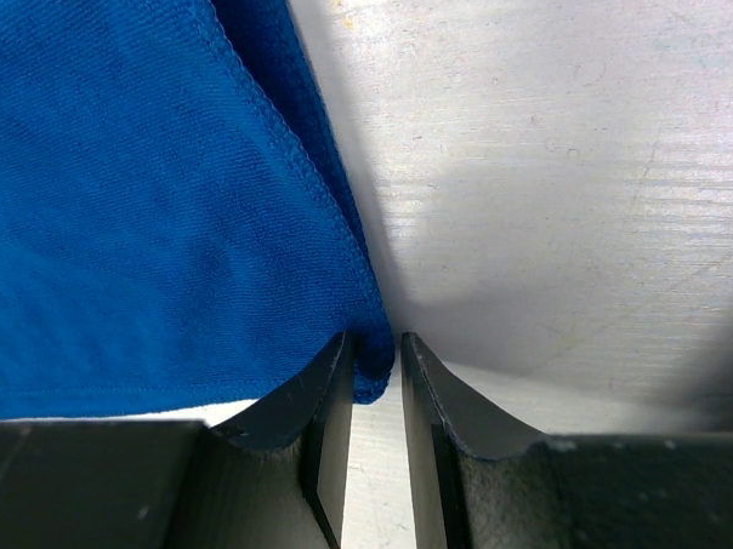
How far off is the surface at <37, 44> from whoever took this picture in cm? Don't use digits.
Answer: fourteen centimetres
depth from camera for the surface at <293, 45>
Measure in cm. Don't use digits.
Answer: eleven centimetres
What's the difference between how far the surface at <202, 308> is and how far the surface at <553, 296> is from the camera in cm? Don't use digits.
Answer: five centimetres
